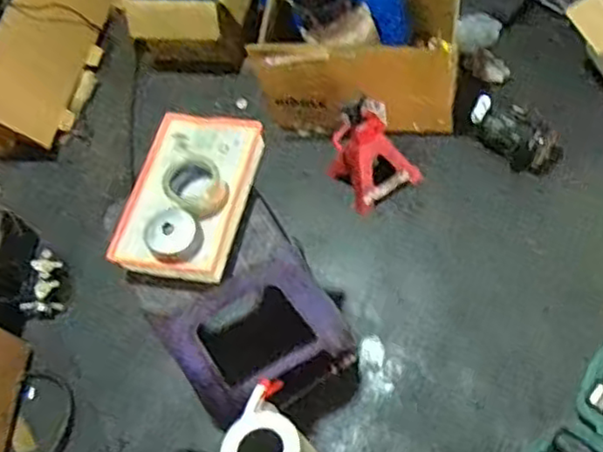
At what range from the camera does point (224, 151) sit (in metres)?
1.325

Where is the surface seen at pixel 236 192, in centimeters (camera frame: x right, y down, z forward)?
(-11.0, -5.8, 127.1)

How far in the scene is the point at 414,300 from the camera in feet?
5.543

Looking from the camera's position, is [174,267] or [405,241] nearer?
[174,267]

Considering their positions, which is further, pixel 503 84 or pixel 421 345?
pixel 503 84

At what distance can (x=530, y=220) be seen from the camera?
1.717 meters

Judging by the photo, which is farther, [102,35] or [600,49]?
[102,35]

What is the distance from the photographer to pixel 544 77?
6.484 feet

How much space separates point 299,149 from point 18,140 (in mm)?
759

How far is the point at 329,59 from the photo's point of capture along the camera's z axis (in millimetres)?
1790

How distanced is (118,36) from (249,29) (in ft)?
1.382

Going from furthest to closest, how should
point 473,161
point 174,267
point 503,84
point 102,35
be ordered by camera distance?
point 102,35 > point 503,84 > point 473,161 > point 174,267

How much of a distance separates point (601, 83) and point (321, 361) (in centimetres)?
114.0

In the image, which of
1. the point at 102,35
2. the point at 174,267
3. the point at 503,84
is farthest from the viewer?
the point at 102,35

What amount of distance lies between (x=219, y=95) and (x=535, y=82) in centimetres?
94.2

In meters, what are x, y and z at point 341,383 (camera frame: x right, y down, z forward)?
(0.095, 0.368, 1.579)

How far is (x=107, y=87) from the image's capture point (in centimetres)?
219.3

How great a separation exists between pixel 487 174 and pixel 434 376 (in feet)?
1.894

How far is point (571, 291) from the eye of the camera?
1586 millimetres

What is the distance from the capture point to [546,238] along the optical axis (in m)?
1.688

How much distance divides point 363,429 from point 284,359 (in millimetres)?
245

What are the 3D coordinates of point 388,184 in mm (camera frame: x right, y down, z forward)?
(237, -111, 1828)

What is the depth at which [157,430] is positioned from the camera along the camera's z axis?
5.368 ft
